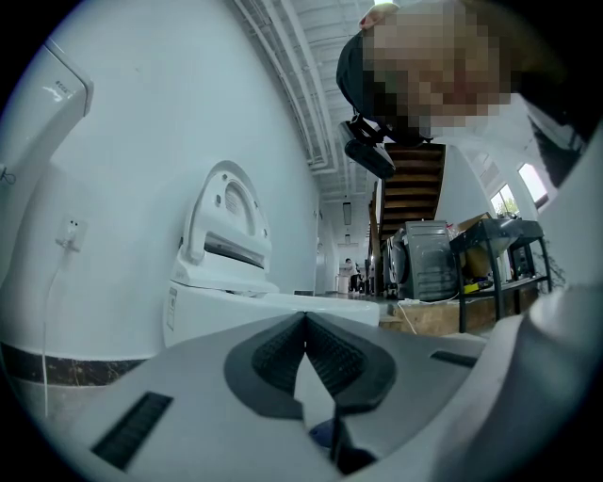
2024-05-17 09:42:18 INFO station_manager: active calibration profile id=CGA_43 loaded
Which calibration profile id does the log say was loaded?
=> The log says calibration profile CGA_43 was loaded.
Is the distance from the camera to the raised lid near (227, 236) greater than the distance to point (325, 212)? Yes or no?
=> No
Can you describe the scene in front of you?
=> I'm in a bright room with white walls, facing a white toilet, with my gripper at the bottom of the view. A person with a blurred face leans in from the top right. Behind them are wooden stairs, a grey front-loading machine and a dark sink-like unit on legs.
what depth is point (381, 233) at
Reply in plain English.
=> Point (381, 233) sits 3.03 m from the camera.
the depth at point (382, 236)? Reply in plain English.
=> Point (382, 236) sits 3.08 m from the camera.
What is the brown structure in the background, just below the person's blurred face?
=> A wooden staircase.
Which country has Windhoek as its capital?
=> Windhoek is the capital of Namibia.
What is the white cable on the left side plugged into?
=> A wall outlet.
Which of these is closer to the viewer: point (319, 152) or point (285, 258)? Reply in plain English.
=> In this photo, of point (319, 152) and point (285, 258), the one closer to the camera is point (285, 258).
